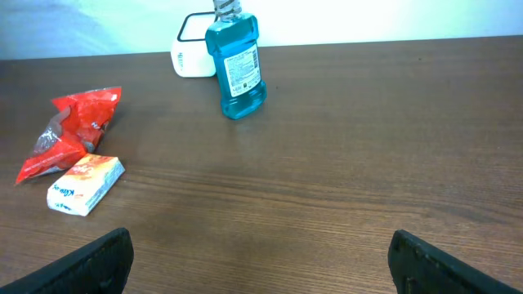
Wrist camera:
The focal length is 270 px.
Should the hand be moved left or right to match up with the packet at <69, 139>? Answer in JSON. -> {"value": "left"}
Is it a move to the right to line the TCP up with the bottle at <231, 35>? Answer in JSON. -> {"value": false}
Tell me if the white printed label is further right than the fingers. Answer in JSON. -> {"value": false}
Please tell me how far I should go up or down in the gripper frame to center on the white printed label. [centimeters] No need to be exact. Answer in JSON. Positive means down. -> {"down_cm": -2}
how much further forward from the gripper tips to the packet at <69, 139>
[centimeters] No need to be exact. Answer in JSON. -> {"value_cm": 25}
